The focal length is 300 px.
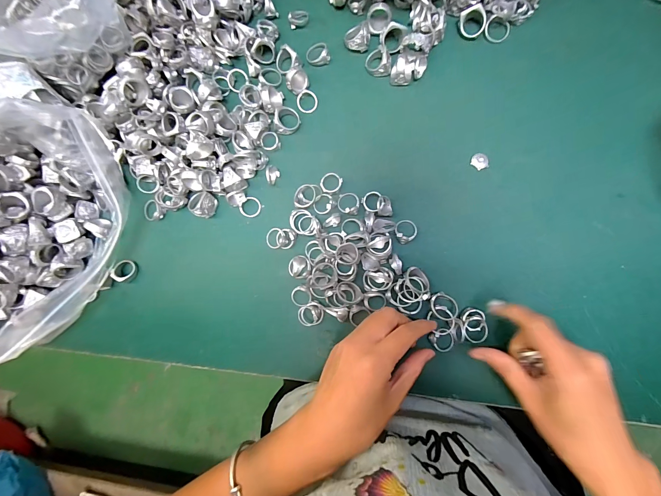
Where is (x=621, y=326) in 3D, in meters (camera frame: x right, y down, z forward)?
(0.266, 0.071, 0.273)

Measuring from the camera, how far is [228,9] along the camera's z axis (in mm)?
317

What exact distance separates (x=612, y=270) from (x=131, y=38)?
0.527 m

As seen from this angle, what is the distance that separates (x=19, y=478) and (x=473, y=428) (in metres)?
1.167

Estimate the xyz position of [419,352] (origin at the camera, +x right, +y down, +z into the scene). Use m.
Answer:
(0.076, 0.089, 0.255)

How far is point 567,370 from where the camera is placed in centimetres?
20.8

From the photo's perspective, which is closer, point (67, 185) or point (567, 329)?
point (567, 329)

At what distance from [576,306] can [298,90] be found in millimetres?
347

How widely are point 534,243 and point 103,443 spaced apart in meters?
1.477

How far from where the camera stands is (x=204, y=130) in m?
0.300

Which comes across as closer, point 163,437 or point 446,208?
point 446,208

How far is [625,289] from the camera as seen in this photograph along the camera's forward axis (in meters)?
0.275

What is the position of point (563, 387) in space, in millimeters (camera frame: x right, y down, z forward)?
(162, 97, 208)

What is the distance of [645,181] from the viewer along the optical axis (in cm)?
27.9

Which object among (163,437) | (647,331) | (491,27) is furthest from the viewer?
(163,437)

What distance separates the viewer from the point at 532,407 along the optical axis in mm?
226

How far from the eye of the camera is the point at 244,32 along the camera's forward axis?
1.053 feet

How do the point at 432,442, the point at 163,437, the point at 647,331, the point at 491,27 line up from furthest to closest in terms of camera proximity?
the point at 163,437 → the point at 491,27 → the point at 647,331 → the point at 432,442

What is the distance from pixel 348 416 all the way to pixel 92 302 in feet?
1.002

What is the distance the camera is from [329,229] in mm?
310

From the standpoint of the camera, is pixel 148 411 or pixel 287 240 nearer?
pixel 287 240

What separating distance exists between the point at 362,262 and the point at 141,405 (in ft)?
3.822

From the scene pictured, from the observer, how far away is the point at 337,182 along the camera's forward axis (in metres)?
0.309
